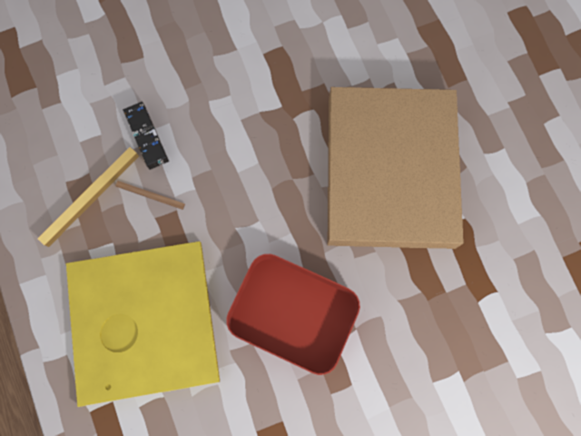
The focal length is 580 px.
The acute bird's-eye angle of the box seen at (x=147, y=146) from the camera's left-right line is 65°.
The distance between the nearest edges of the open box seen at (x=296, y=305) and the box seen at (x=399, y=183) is 4.7 cm.
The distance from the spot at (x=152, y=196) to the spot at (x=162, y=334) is 19.1 cm.
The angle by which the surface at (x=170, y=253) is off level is 0°.
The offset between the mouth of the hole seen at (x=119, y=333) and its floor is 0.5 cm.
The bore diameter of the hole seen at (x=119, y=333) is 5.0 cm.
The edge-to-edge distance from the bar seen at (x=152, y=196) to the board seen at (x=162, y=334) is 5.1 cm.
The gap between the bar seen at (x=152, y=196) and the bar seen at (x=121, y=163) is 0.4 cm.
